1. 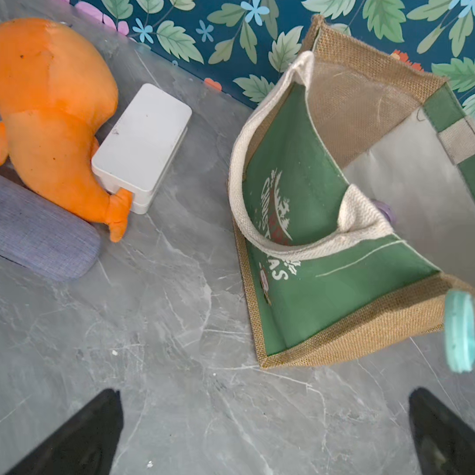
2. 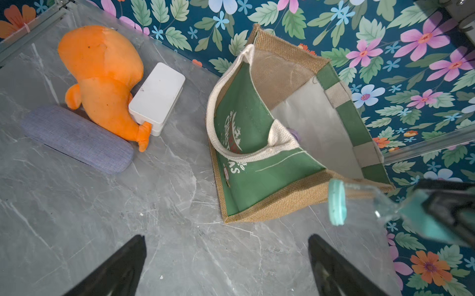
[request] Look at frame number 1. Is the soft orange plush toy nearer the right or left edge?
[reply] left
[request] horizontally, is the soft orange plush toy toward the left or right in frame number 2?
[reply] left
